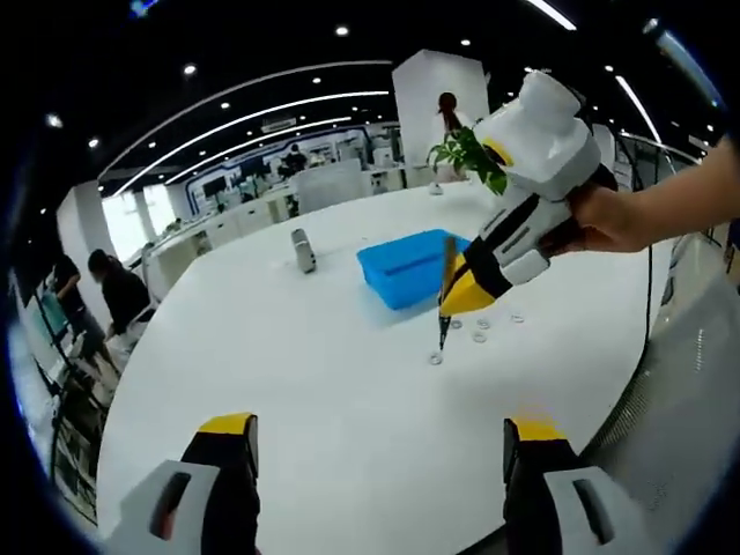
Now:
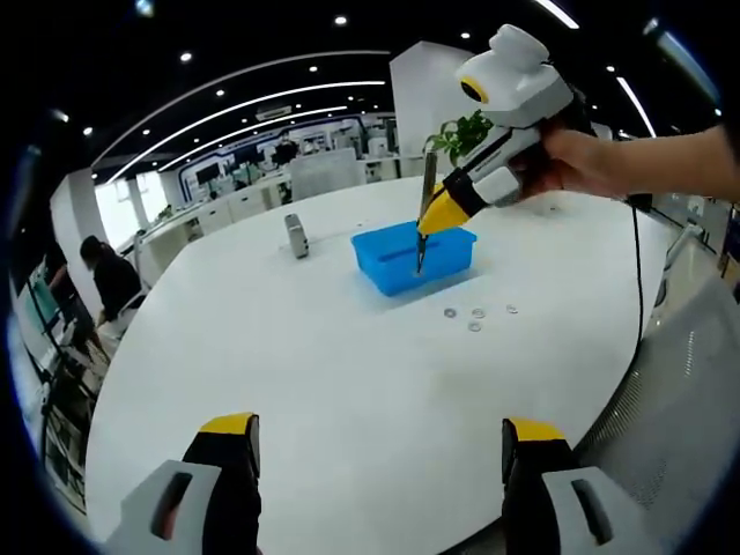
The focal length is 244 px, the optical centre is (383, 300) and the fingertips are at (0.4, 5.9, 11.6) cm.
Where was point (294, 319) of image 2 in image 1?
[302, 334]
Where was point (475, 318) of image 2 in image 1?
[480, 329]
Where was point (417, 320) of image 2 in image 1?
[424, 333]
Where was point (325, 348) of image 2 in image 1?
[333, 362]
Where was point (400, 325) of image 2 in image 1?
[407, 338]
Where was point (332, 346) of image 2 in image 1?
[339, 360]
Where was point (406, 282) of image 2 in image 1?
[412, 296]
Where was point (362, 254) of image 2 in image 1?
[368, 269]
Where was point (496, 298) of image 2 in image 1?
[502, 310]
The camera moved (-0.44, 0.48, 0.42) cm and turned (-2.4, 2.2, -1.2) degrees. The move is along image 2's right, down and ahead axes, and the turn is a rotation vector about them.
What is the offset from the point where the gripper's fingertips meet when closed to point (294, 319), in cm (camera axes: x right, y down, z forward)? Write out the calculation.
Match in image 1: (302, 334)
Lens distortion: small
Corrected for the turn = (302, 334) rotated by (2.4, -2.2, 1.2) degrees = (291, 322)
Parallax in x = 291 - 294 = -3 px, too small to triangulate
Estimated depth ~ 32.0 cm
Right of the camera ~ -12.3 cm
Down from the camera ~ 2.7 cm
From the fingertips = (right, down, depth) - fingertips = (-12.3, 2.7, 32.0) - (0.4, 5.9, 11.6) = (-12.7, -3.2, 20.4) cm
Between the fingers? no
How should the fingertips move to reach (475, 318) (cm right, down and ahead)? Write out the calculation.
Match in image 1: (480, 329)
Lens distortion: small
Corrected for the turn = (480, 329) rotated by (2.4, -2.2, 1.2) degrees = (468, 320)
Parallax in x = 468 - 475 = -7 px, too small to triangulate
Estimated depth ~ 28.2 cm
Right of the camera ~ 11.2 cm
Down from the camera ~ 2.3 cm
From the fingertips = (right, down, depth) - fingertips = (11.2, 2.3, 28.2) - (0.4, 5.9, 11.6) = (10.8, -3.6, 16.6) cm
Between the fingers? no
